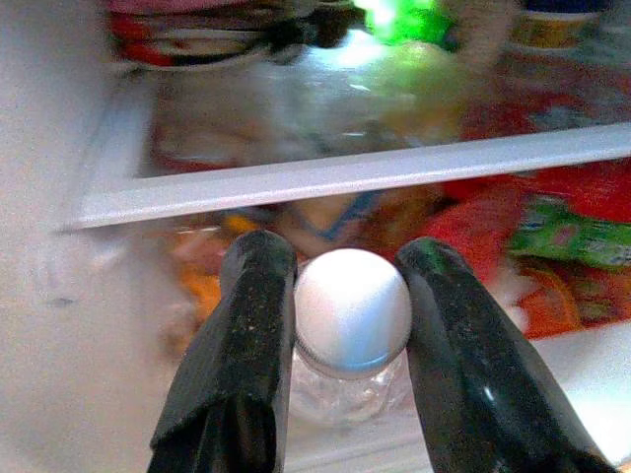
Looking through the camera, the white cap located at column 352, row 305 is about 8.6 centimetres away.
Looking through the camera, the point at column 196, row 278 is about 36.1 centimetres away.
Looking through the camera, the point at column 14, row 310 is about 17.0 centimetres away.
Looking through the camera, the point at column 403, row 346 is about 8.4 centimetres away.
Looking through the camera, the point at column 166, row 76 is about 40.7 centimetres away.
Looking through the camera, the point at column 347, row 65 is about 46.1 centimetres away.
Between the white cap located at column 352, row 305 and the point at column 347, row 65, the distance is 43.0 centimetres.
